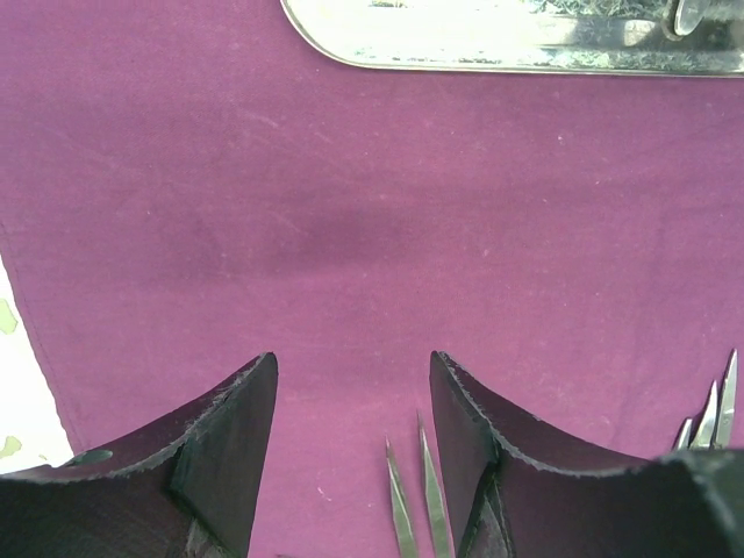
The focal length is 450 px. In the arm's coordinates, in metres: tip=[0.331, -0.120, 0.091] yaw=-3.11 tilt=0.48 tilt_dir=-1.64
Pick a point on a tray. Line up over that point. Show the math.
Tray: at (465, 52)
Spot straight below the gripper: (352, 277)
Gap right in the picture ~ 0.048 m
Gap up in the picture ~ 0.098 m
Picture right, in the arm's axes = (cos(yaw), sin(yaw)) = (cos(-3.11), sin(-3.11)) = (-1.000, -0.032)
Picture up, in the arm's axes = (-sin(yaw), cos(yaw)) = (0.032, -1.000)
Move = gap right * picture right + gap up * picture up = 0.048 * (-1.000, -0.032) + 0.098 * (0.032, -1.000) = (-0.045, -0.100) m
Goal = tip + move = (0.331, -0.120) + (-0.045, -0.100) = (0.286, -0.220) m
Length of the move = sqrt((-0.045)**2 + (-0.100)**2) = 0.110 m
Already lined up (within 0.02 m)? 0.110 >= 0.02, so no
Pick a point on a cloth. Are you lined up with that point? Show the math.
Cloth: at (350, 209)
Spot straight below the gripper: (352, 277)
Gap right in the picture ~ 0.000 m
Gap up in the picture ~ 0.033 m
Picture right, in the arm's axes = (cos(yaw), sin(yaw)) = (cos(-3.11), sin(-3.11)) = (-1.000, -0.032)
Picture up, in the arm's axes = (-sin(yaw), cos(yaw)) = (0.032, -1.000)
Move = gap right * picture right + gap up * picture up = 0.000 * (-1.000, -0.032) + 0.033 * (0.032, -1.000) = (0.001, -0.033) m
Goal = tip + move = (0.331, -0.120) + (0.001, -0.033) = (0.332, -0.153) m
Length of the move = sqrt(0.001**2 + (-0.033)**2) = 0.033 m
Lined up (within 0.02 m)? 0.033 >= 0.02, so no
